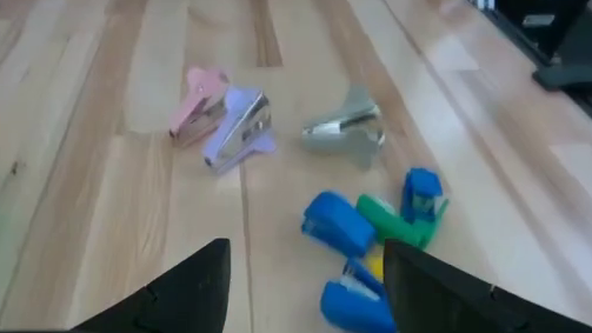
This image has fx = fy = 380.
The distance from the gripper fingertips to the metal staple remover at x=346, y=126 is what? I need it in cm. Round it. approximately 16 centimetres
